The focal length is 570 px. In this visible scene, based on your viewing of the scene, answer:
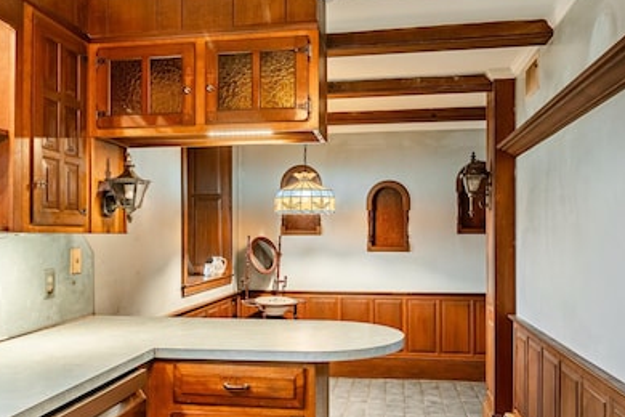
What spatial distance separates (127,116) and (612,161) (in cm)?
193

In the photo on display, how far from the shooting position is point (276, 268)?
6.00 metres

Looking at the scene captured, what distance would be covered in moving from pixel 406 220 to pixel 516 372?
2.43 m

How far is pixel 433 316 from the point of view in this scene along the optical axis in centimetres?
568

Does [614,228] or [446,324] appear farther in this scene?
[446,324]

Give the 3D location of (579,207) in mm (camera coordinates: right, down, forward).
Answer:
(1158, 0, 2488)

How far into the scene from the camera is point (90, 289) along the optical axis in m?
2.89

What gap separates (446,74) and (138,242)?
2392 millimetres

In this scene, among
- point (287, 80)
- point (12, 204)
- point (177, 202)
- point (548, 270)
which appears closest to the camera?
point (12, 204)

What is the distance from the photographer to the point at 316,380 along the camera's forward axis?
204cm

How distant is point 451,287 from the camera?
573 cm

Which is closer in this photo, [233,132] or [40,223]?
[40,223]

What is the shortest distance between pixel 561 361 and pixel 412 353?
10.2 feet

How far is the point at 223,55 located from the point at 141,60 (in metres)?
0.36

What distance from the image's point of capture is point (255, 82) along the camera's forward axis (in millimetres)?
2386

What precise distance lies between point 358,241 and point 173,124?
12.2ft

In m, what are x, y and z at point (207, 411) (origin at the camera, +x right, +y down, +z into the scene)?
(-0.38, 0.74, 2.03)

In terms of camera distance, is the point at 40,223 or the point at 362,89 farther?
the point at 362,89

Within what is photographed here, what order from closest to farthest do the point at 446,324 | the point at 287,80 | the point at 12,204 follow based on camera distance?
the point at 12,204 → the point at 287,80 → the point at 446,324

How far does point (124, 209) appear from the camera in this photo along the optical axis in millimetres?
2654

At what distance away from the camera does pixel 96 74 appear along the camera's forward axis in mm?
2490

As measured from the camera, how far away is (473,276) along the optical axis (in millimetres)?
5715

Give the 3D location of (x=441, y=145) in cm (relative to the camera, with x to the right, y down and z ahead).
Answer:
(131, -63, 585)
